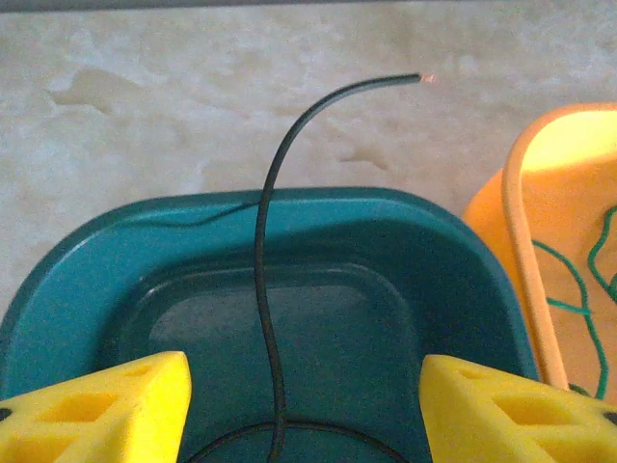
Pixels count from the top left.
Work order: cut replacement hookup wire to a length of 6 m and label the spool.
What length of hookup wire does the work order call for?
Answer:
The work order calls for 6 m of hookup wire.
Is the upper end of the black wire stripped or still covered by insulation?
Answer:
It is stripped, with a bit of bare copper showing at the tip.
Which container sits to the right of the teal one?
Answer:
An orange container
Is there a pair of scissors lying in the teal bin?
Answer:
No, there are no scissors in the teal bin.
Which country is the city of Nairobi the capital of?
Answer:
Kenya
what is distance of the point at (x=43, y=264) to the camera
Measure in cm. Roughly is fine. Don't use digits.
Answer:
Eleven centimetres.
